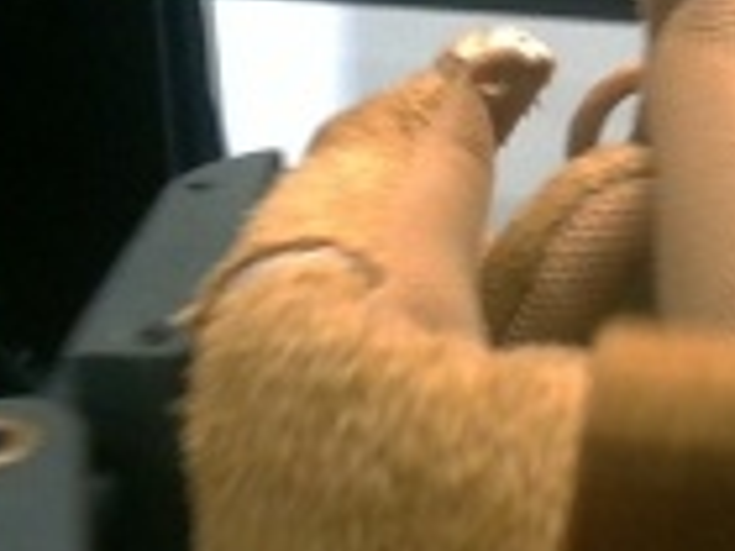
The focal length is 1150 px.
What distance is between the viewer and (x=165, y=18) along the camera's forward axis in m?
1.253

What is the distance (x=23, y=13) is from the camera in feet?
4.193

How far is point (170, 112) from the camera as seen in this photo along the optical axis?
51.10 inches

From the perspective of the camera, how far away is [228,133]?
177.5 centimetres

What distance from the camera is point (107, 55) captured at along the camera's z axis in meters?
1.273

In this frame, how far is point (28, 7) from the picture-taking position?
1273mm
